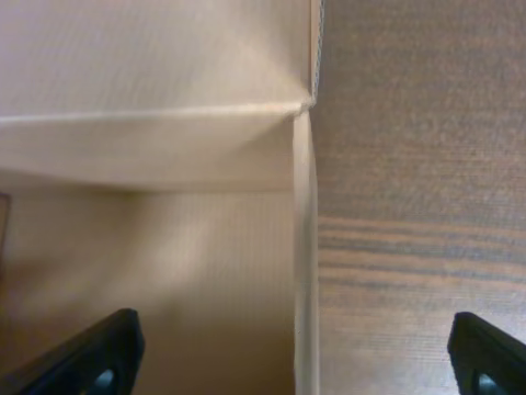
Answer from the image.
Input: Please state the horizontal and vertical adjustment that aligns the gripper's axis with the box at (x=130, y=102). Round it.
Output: Left: 5 cm and up: 5 cm.
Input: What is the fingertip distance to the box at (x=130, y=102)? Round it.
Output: Roughly 9 cm.
